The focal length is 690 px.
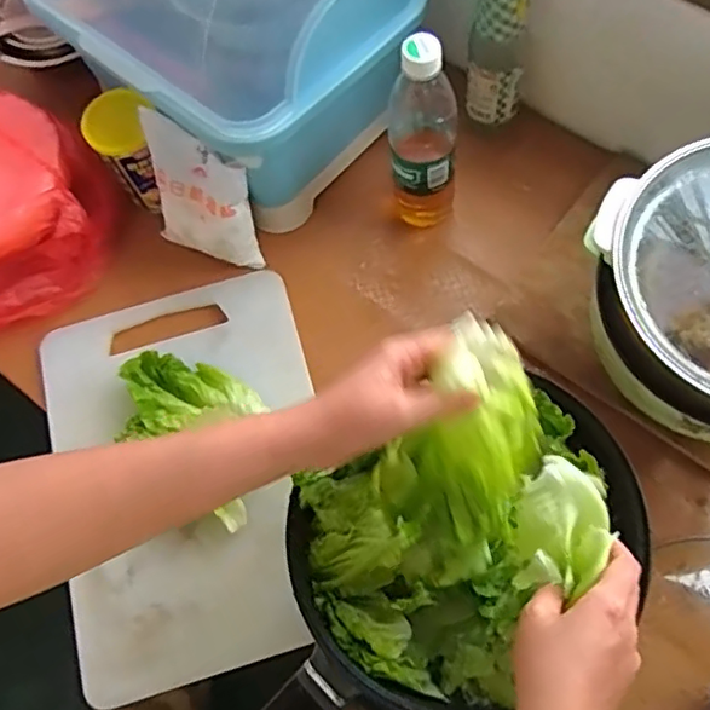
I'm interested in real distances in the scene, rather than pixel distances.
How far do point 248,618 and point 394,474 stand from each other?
0.267 meters

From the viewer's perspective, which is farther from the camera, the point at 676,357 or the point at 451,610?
the point at 451,610

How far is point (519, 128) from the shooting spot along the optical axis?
795mm

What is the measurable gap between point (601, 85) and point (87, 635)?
735mm

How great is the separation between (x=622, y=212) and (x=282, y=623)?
45.7 cm

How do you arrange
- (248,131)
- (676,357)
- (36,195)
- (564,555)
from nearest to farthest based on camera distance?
(564,555)
(676,357)
(248,131)
(36,195)

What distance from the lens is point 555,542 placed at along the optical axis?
44.8 cm

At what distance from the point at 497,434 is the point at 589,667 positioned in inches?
5.40

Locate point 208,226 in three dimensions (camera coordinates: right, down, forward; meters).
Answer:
(-0.148, -0.131, 0.721)

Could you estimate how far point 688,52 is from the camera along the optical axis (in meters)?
0.639

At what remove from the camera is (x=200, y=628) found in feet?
2.071

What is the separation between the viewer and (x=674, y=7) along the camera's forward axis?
0.622 meters

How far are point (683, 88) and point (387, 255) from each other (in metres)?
0.341

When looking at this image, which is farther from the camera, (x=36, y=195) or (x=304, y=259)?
(x=304, y=259)

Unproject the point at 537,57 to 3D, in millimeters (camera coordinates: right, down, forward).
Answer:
(197, -319, 736)

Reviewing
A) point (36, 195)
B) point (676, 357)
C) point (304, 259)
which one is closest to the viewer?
point (676, 357)

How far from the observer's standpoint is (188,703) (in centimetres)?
110.9

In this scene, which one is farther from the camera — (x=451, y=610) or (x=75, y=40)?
(x=75, y=40)

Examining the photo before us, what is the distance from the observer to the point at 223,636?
627 millimetres

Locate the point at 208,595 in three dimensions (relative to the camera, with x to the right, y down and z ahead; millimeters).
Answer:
(-133, 221, 643)

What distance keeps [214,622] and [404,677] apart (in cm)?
20.2

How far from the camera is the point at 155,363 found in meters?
0.694

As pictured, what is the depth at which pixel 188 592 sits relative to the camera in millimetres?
645
